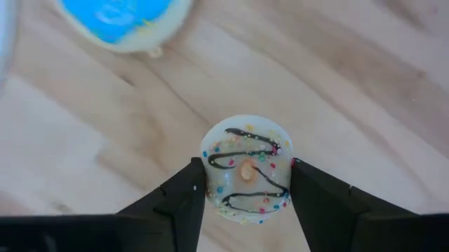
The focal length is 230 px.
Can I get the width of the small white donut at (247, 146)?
3.7 centimeters
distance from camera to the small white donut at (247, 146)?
9.6 centimeters
